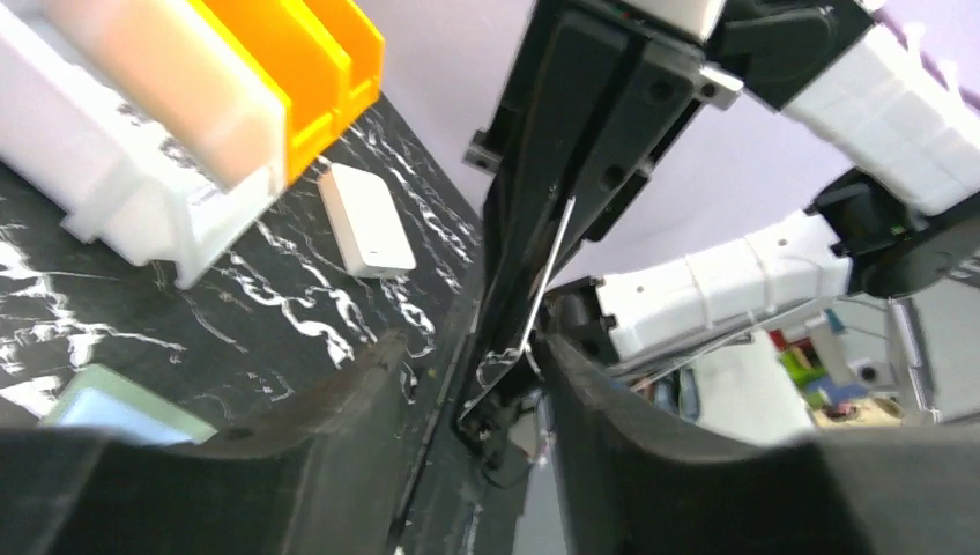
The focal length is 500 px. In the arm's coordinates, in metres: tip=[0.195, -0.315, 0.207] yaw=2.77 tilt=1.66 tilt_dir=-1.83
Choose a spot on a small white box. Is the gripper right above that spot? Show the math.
Small white box: at (372, 239)
Where the gripper would land: (145, 513)
Gap right in the image ≈ 0.066 m
Gap up in the image ≈ 0.255 m
Image right, in the arm's axes = (cos(yaw), sin(yaw)) = (cos(2.77), sin(2.77)) = (-0.932, 0.363)
Image up, in the arm's axes = (-sin(yaw), cos(yaw)) = (-0.363, -0.932)
Move = gap right × image right + gap up × image up = 0.066 × (-0.932, 0.363) + 0.255 × (-0.363, -0.932) = (-0.154, -0.214) m
Target = tip + move = (0.195, -0.315) + (-0.154, -0.214) = (0.041, -0.529) m
Length of the move = √((-0.154)² + (-0.214)²) = 0.264 m
Lined up (within 0.02 m)? 0.264 ≥ 0.02, so no
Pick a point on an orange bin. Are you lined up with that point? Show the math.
Orange bin: at (307, 43)
Where the gripper would land: (145, 513)
Gap right in the image ≈ -0.075 m (measured in the arm's xy plane; from this camera angle, the point appears right of the landing spot)
Gap up in the image ≈ 0.333 m
Image right, in the arm's axes = (cos(yaw), sin(yaw)) = (cos(2.77), sin(2.77)) = (-0.932, 0.363)
Image up, in the arm's axes = (-sin(yaw), cos(yaw)) = (-0.363, -0.932)
Move = gap right × image right + gap up × image up = -0.075 × (-0.932, 0.363) + 0.333 × (-0.363, -0.932) = (-0.051, -0.338) m
Target = tip + move = (0.195, -0.315) + (-0.051, -0.338) = (0.144, -0.653) m
Length of the move = √((-0.051)² + (-0.338)²) = 0.342 m
Lined up (within 0.02 m)? 0.342 ≥ 0.02, so no
